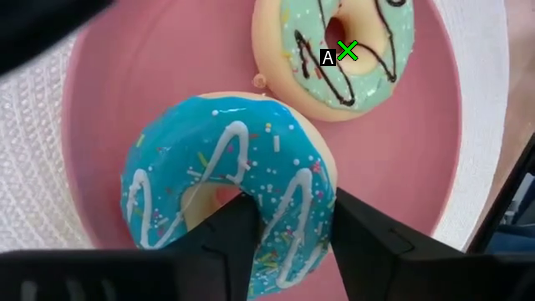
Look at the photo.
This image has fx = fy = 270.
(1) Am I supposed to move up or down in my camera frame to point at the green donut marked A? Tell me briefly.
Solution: Needs to go up.
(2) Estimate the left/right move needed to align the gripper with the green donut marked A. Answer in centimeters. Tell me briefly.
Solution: Probably 2.7 centimetres right.
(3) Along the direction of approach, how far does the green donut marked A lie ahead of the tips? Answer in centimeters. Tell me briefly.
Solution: Approximately 4.1 centimetres.
